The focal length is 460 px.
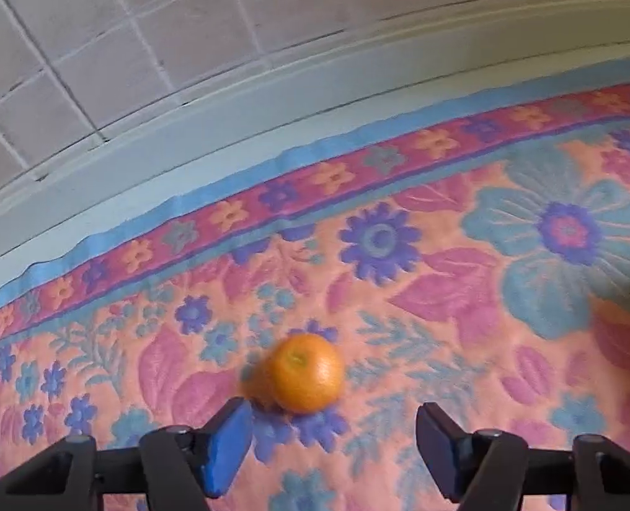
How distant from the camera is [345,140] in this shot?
0.333 metres

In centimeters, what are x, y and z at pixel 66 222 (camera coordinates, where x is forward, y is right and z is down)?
(38.4, -23.0, -3.5)

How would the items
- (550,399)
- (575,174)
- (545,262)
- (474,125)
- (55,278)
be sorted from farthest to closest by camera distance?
(55,278) → (474,125) → (575,174) → (545,262) → (550,399)

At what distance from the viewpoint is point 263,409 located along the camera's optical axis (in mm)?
233

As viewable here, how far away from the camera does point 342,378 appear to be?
0.216 m

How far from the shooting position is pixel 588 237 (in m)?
0.238

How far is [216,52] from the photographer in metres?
0.321

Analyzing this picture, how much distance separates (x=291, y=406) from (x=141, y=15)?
279 millimetres

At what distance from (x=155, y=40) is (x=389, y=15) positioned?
17.5 cm

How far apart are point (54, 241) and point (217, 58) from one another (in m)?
0.215

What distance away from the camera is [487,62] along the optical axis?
1.148 feet

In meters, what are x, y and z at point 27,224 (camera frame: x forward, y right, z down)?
(0.378, -0.272, -0.035)

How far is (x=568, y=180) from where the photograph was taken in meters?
0.263

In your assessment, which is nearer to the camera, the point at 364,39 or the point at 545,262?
the point at 545,262

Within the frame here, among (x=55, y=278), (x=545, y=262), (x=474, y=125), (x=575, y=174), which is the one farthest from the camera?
(x=55, y=278)

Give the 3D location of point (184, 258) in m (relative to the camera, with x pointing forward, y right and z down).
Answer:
(0.309, -0.089, 0.001)

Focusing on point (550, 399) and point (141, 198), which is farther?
point (141, 198)

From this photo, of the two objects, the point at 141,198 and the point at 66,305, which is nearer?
the point at 66,305

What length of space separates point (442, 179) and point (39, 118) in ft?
1.033

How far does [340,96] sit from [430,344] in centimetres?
22.0

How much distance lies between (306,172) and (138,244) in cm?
13.6

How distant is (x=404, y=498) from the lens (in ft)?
0.617

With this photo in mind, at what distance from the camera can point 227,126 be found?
14.15 inches
